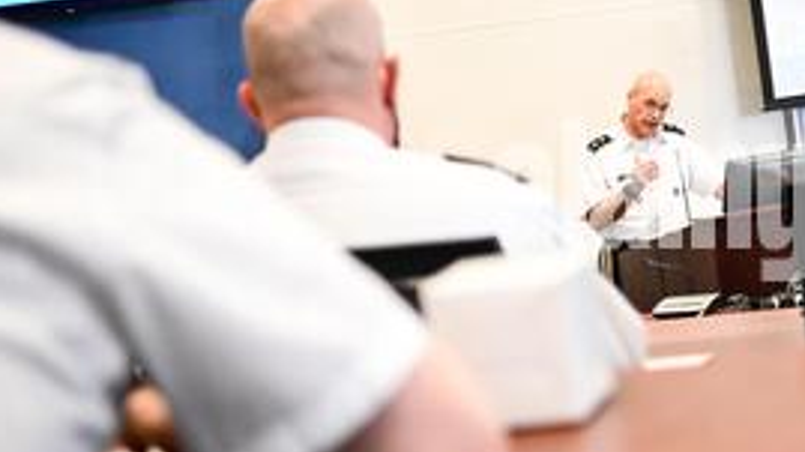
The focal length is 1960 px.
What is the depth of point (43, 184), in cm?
135.8
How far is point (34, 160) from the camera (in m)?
1.36
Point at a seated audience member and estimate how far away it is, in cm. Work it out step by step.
Location: (360, 133)
Opposite edges: (243, 25), (591, 252)
Size in pixels = sqrt((591 - 243)^2 + (252 - 25)^2) = 415 px
Physical size ≈ 51.3 cm
Depth = focal length * physical size / size in pixels = 1960 * 51.3 / 415 = 242.3 cm
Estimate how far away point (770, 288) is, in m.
3.48
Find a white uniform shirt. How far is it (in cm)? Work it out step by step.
Location: (405, 193)
Opposite edges: (258, 157), (594, 240)
Size in pixels = sqrt((594 - 258)^2 + (240 - 157)^2) = 346 px
Physical size ≈ 41.7 cm
Depth = focal length * physical size / size in pixels = 1960 * 41.7 / 346 = 236.2 cm
